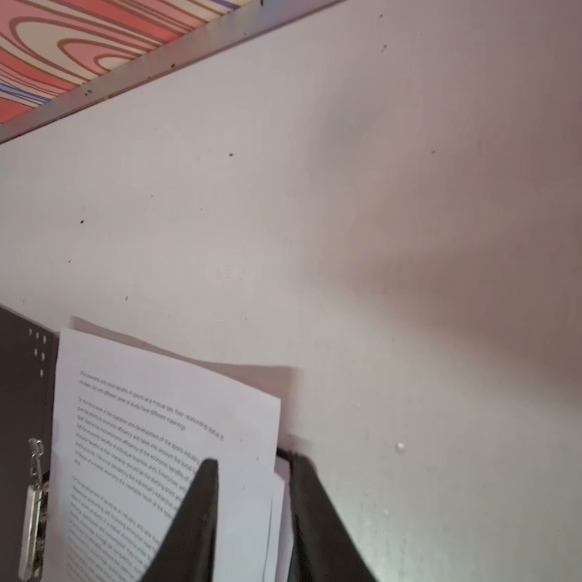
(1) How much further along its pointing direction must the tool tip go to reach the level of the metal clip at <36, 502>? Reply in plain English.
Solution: About 108 mm along the axis.
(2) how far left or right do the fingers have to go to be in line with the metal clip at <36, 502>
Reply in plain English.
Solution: Probably 177 mm to the left.
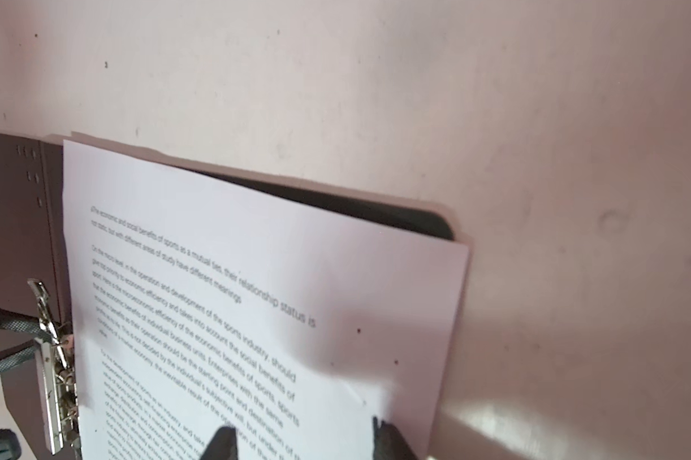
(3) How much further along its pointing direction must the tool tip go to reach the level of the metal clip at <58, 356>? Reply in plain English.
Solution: About 114 mm along the axis.
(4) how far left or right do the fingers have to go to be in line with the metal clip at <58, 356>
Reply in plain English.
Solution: Probably 145 mm to the left.
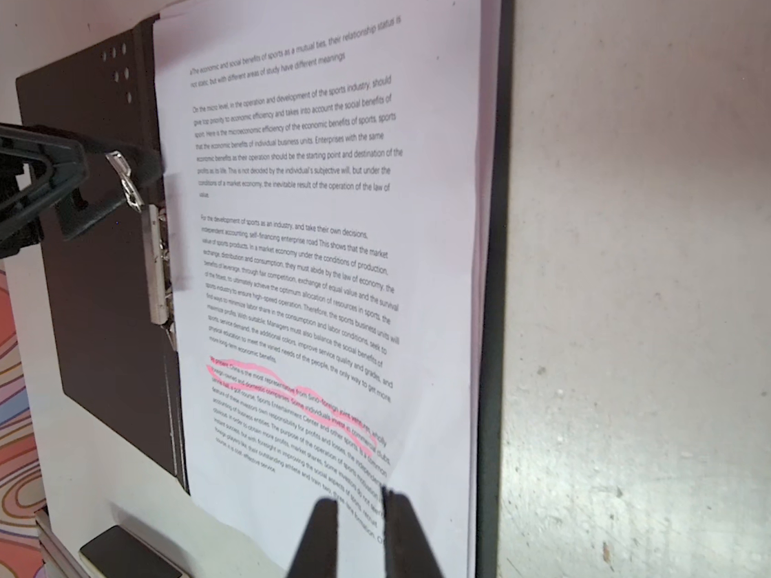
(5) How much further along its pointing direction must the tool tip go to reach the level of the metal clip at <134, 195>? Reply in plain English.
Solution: About 222 mm along the axis.
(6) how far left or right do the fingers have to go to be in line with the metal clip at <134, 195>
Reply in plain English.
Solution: Probably 139 mm to the left.
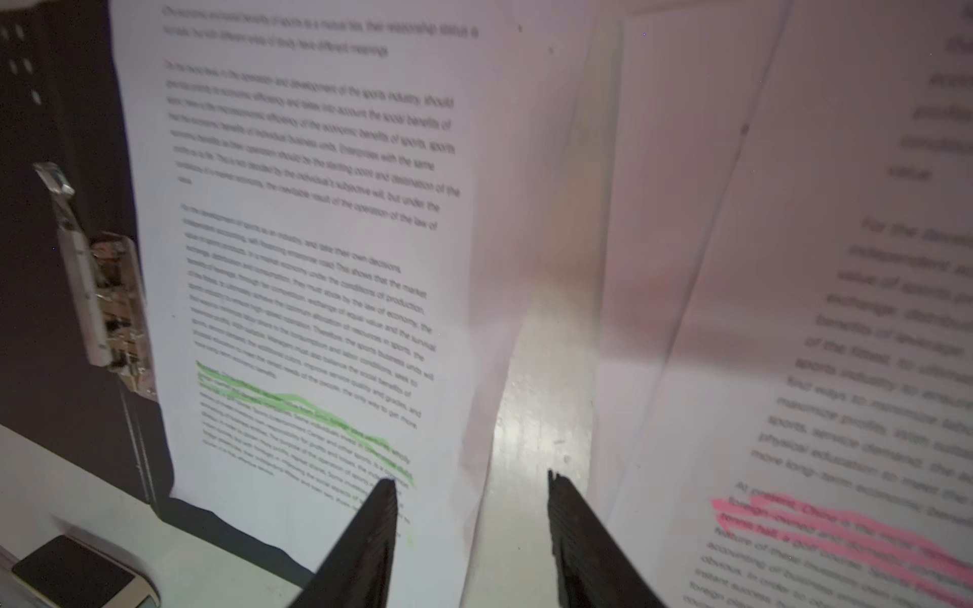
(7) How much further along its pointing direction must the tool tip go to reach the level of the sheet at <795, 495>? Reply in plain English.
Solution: About 10 mm along the axis.
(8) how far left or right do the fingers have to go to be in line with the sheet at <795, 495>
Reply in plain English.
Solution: Probably 108 mm to the right.
